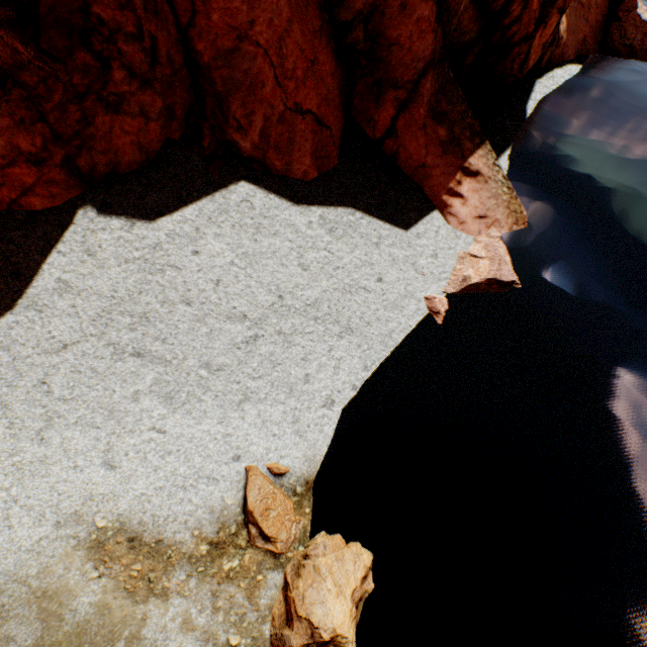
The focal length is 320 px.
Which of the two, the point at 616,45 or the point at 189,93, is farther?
the point at 616,45

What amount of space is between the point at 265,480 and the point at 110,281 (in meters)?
5.47

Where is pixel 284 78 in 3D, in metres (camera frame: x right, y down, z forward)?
(-1.05, -6.58, 8.69)

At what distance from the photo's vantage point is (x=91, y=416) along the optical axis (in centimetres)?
635

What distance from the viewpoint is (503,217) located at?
11789 millimetres

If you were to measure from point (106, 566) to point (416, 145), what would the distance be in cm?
1335

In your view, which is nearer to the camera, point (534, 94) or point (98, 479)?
point (98, 479)

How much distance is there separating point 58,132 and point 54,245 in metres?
2.34

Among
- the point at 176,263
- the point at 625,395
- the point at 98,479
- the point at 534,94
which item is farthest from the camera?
the point at 534,94

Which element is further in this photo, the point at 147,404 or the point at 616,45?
the point at 616,45

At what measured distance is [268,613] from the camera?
19.2 feet

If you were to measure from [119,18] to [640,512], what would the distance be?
15.8m

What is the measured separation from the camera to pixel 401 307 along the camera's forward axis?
31.1ft

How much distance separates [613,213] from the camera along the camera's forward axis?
42.6 ft

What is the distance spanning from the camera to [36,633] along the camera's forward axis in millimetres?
4922

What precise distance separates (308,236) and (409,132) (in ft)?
17.9

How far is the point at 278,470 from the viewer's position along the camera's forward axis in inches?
271

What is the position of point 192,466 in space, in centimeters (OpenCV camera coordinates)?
(-261, 285, 644)

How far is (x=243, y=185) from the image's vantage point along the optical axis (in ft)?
28.2

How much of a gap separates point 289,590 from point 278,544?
746 mm

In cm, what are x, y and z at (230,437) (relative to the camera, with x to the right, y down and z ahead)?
(-196, 241, 685)

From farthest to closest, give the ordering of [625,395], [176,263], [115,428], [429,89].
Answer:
1. [429,89]
2. [625,395]
3. [176,263]
4. [115,428]

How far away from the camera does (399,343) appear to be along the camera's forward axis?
9.09 m
